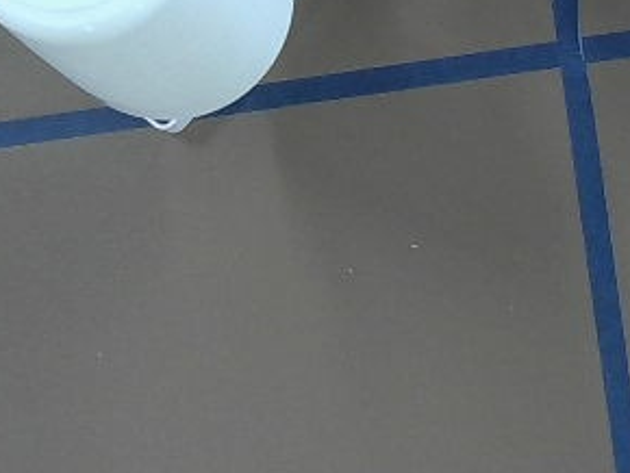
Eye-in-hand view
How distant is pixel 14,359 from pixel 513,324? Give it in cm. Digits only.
19.2
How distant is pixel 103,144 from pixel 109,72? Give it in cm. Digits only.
14.5
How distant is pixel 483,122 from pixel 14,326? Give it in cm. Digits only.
19.6
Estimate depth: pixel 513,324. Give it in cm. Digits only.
37.2
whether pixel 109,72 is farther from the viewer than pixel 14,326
No
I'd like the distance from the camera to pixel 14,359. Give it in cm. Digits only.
39.9
